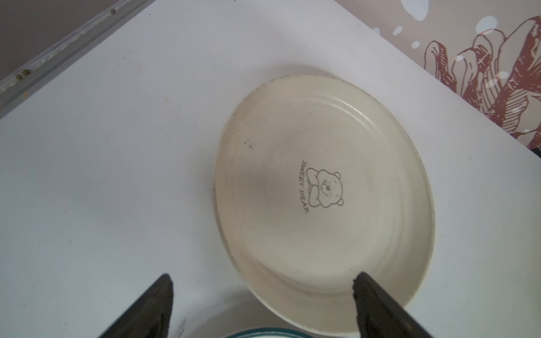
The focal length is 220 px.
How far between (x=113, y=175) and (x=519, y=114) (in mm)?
490

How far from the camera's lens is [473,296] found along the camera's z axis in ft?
0.733

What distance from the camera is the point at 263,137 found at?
0.662 feet

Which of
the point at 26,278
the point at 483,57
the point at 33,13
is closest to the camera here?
the point at 26,278

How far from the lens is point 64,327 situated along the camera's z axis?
0.131 m

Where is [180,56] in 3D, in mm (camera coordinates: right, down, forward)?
(-87, -101, 201)

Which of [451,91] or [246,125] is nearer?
[246,125]

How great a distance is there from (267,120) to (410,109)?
0.189m

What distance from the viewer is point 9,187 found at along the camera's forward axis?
139mm

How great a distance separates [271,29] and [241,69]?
6.8cm

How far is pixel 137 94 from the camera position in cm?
18.0

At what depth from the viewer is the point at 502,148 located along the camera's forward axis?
0.992 ft

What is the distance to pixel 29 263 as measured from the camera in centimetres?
13.3

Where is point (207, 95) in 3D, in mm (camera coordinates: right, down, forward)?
(-59, -65, 198)

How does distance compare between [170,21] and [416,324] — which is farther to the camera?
[170,21]

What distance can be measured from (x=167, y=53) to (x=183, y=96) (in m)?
0.045

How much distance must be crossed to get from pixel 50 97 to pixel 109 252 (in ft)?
0.400

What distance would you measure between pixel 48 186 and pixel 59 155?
0.022 metres

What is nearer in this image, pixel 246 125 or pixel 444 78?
pixel 246 125

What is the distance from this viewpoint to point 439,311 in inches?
8.22

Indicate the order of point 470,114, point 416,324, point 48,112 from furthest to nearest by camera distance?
point 470,114 > point 48,112 > point 416,324

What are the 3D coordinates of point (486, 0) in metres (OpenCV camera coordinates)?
(0.237, -0.174, 0.241)

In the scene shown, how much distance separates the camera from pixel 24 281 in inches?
5.13
